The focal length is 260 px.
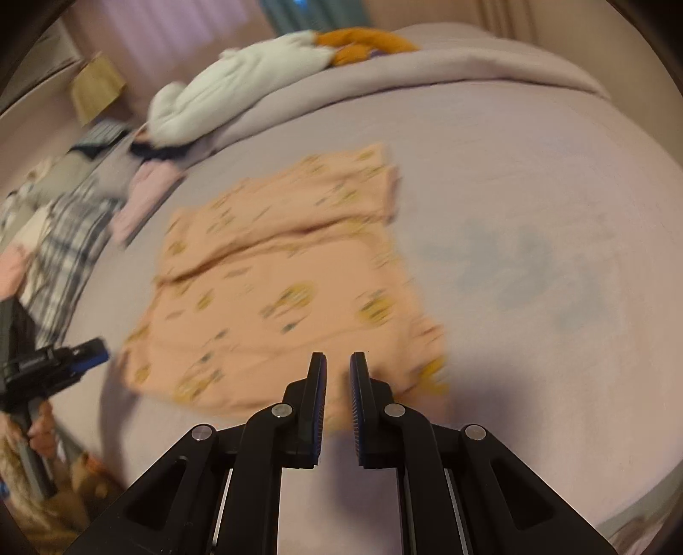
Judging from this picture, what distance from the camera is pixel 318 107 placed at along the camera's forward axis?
0.504 meters

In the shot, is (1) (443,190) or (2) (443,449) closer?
(2) (443,449)

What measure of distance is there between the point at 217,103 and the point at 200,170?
18.9cm

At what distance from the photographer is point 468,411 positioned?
0.438 feet

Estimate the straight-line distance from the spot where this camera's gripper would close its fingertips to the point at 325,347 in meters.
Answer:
0.060

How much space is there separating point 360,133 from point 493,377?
1.260ft

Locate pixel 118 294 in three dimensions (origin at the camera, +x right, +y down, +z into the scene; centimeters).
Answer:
(-45.0, 0.3, 39.0)

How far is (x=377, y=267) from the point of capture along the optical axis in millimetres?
210

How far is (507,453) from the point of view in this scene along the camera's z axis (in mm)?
52

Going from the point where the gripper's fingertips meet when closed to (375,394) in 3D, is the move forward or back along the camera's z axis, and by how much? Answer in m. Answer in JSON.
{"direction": "back", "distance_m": 0.040}

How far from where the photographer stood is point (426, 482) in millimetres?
47

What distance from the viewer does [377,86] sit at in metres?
0.445

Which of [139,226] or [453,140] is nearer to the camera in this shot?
[453,140]

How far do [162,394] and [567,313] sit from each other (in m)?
0.365

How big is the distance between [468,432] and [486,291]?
132 millimetres

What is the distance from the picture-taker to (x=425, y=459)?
0.055m

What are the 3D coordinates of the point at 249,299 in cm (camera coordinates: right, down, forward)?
(-8.7, 0.6, 24.1)

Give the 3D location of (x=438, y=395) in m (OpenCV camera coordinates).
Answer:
(0.059, 0.062, 0.145)

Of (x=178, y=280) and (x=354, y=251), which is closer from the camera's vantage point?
(x=354, y=251)

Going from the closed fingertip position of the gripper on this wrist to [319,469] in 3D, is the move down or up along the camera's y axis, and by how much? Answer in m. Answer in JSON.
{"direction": "down", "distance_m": 0.077}

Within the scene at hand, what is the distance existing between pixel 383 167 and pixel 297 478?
310mm

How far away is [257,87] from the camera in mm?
482

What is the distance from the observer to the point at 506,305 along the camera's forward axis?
158 millimetres

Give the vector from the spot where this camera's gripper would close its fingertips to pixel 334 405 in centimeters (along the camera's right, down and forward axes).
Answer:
(-0.5, 3.5, 2.7)

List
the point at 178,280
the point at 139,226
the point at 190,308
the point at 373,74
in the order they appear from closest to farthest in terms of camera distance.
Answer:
the point at 190,308
the point at 178,280
the point at 373,74
the point at 139,226

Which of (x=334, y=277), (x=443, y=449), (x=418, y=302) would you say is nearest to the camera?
(x=443, y=449)

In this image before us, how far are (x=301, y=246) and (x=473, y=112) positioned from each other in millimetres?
352
